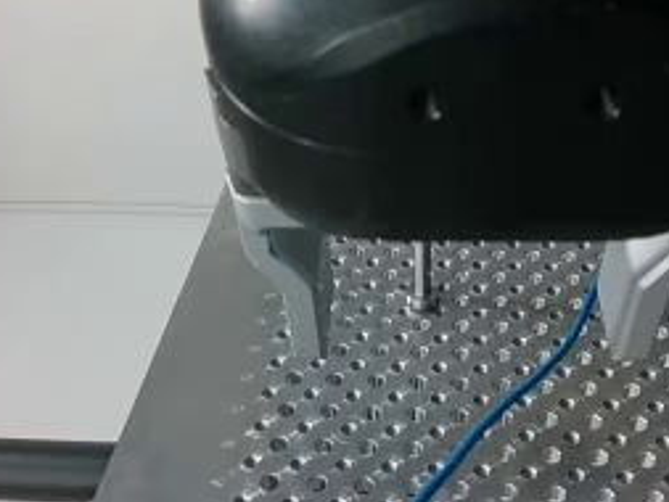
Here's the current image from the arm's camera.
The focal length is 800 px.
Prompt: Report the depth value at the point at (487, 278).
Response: The point at (487, 278) sits about 437 millimetres away.

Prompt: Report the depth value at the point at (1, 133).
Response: The point at (1, 133) sits about 1638 millimetres away.

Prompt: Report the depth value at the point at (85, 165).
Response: The point at (85, 165) sits about 1665 millimetres away.

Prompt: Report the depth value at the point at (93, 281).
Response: The point at (93, 281) sits about 1584 millimetres away.

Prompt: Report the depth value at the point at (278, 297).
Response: The point at (278, 297) sits about 438 millimetres away.

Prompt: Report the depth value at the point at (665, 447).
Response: The point at (665, 447) sits about 339 millimetres away.

